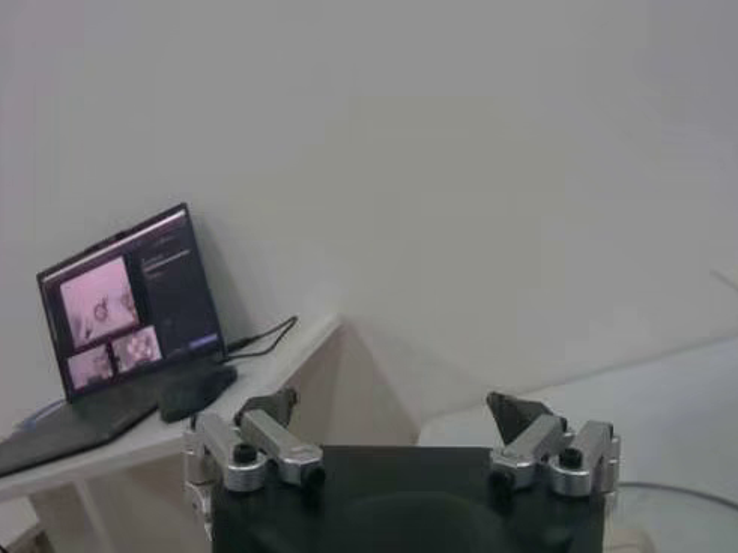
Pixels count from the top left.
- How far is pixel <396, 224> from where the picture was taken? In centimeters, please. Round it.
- 73 cm or so.
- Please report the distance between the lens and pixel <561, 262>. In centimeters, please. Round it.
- About 68 cm.
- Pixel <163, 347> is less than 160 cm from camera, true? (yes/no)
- Yes
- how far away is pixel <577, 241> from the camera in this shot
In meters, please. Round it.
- Estimated at 0.67 m.
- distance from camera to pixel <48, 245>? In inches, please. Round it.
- Maybe 36 in.
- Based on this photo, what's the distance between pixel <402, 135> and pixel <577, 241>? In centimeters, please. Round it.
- Roughly 28 cm in a straight line.
